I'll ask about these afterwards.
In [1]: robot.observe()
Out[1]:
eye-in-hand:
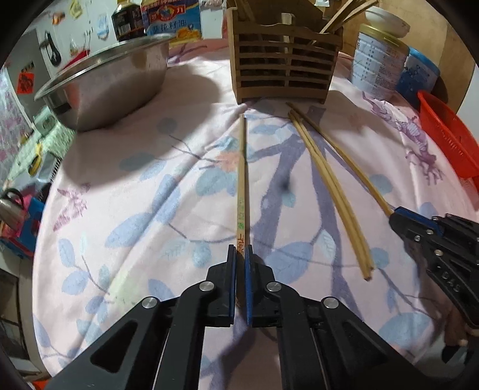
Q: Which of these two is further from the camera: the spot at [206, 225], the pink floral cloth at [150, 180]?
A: pink floral cloth at [150, 180]
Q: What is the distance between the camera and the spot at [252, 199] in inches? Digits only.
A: 6.0
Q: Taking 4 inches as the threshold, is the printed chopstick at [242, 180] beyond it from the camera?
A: Yes.
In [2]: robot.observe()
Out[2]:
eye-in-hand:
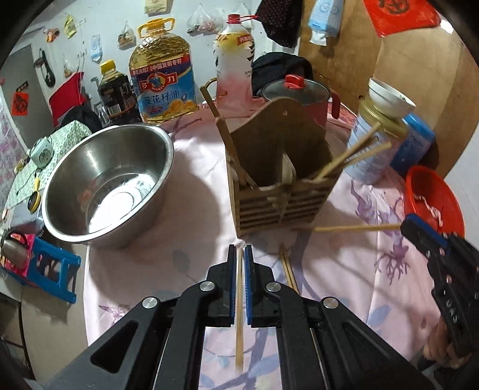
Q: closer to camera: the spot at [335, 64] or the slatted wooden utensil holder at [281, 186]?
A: slatted wooden utensil holder at [281, 186]
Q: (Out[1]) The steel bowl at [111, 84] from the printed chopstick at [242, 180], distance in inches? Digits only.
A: 8.4
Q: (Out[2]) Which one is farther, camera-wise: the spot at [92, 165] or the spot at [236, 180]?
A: spot at [92, 165]
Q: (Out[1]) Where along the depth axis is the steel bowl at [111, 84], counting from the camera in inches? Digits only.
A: 6.0
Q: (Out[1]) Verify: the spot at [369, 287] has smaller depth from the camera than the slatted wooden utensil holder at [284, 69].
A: Yes.
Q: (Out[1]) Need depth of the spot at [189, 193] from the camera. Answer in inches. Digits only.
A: 6.1
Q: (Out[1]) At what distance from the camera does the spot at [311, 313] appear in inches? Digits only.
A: 2.6
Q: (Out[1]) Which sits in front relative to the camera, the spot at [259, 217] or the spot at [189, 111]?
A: spot at [259, 217]
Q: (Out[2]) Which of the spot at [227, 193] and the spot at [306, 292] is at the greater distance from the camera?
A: spot at [227, 193]
